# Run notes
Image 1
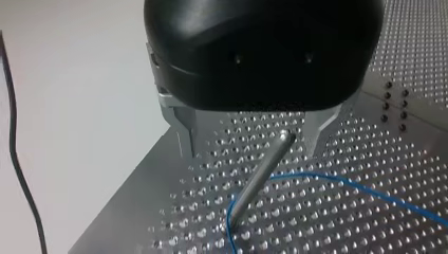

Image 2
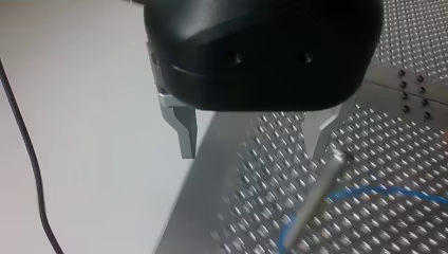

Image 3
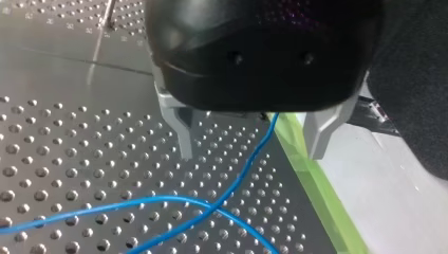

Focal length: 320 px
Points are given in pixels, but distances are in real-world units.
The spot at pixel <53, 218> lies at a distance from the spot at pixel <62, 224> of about 7 mm.
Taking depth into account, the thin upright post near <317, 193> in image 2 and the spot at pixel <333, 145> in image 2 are 209 mm apart.
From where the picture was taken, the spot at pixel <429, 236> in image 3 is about 436 mm away.
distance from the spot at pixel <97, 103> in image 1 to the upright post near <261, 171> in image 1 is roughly 238 mm
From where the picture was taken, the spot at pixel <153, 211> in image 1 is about 313 mm away.
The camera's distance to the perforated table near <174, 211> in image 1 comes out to 319 mm.
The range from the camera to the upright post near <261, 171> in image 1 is 233 mm.
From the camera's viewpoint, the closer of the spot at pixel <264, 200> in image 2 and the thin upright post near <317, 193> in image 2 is the thin upright post near <317, 193> in image 2.
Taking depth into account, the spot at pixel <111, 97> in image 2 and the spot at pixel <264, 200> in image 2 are 240 mm apart.
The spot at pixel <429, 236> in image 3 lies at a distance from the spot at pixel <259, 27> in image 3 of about 479 mm.
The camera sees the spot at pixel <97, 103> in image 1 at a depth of 378 mm.
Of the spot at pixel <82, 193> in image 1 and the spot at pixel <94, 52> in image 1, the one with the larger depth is the spot at pixel <94, 52> in image 1.
